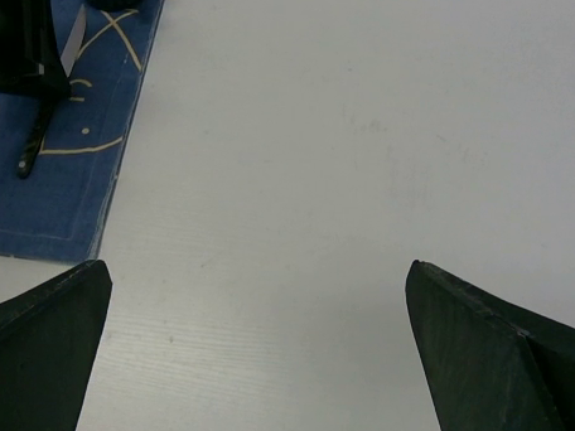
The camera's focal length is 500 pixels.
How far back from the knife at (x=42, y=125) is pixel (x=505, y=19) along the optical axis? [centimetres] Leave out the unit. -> 9.7
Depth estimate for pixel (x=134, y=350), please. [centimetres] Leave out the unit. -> 39.9
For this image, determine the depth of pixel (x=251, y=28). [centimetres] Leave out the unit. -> 55.2
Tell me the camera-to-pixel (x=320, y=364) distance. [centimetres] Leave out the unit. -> 40.3
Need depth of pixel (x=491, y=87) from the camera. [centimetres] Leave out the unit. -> 53.0
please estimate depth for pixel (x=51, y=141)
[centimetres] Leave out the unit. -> 47.4
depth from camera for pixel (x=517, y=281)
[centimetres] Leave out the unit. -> 44.1
